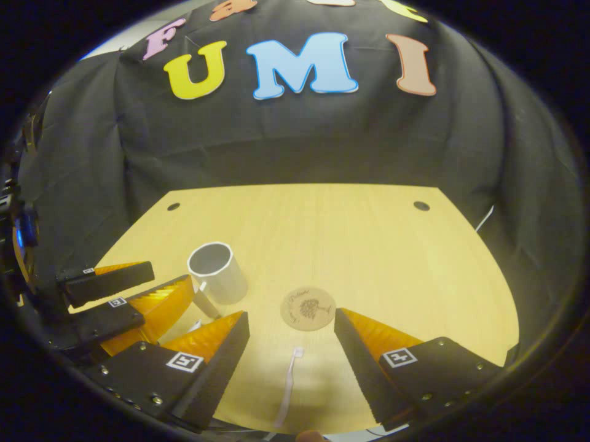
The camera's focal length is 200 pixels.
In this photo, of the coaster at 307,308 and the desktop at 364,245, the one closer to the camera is the coaster.
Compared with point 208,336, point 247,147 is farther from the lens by 55 cm.
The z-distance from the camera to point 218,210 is 59 cm.
